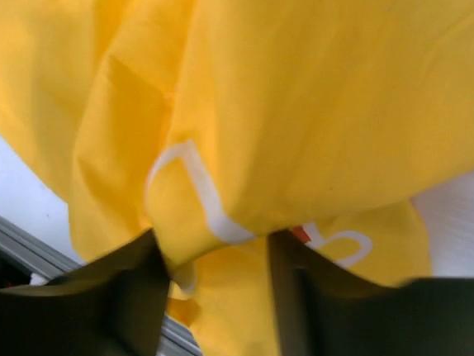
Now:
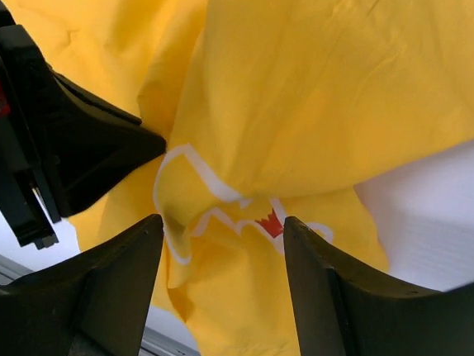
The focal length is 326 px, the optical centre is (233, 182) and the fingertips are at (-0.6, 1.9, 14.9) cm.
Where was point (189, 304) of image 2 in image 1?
[195, 307]
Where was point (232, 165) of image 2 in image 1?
[243, 190]
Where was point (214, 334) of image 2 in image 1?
[221, 343]
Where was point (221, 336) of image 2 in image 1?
[229, 346]
